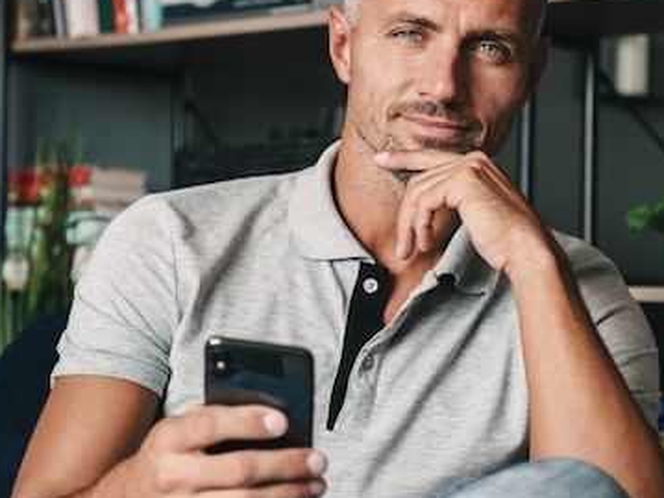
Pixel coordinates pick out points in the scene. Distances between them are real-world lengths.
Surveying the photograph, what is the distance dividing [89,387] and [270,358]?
1.26 feet

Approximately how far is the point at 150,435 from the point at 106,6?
6.58 ft

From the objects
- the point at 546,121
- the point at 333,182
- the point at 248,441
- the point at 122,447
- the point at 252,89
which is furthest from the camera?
the point at 546,121

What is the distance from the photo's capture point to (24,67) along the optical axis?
3.18 meters

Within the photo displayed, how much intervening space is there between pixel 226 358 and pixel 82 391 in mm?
374

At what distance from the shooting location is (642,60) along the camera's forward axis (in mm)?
4253

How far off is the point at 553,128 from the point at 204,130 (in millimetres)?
1124

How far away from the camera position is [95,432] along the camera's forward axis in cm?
146

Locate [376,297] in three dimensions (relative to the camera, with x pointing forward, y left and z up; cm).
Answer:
(161, -5, -5)

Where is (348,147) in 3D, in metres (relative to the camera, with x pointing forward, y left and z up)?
(1.73, -0.02, 0.12)

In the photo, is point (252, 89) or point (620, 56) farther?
point (620, 56)

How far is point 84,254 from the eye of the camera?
2926 mm

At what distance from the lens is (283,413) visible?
114cm

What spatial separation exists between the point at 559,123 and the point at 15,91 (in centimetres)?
160

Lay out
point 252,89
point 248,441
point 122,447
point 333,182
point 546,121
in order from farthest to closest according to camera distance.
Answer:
point 546,121 > point 252,89 > point 333,182 > point 122,447 > point 248,441

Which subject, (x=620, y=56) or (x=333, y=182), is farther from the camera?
(x=620, y=56)

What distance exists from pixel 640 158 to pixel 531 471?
3253mm

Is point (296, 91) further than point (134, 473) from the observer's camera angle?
Yes

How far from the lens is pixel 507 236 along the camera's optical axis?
1.54 m

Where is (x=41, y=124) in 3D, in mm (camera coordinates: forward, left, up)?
(3206, 614, 262)

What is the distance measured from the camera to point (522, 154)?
277 cm

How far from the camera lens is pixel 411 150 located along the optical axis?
1.64 meters

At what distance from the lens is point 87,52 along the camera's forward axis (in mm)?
3105
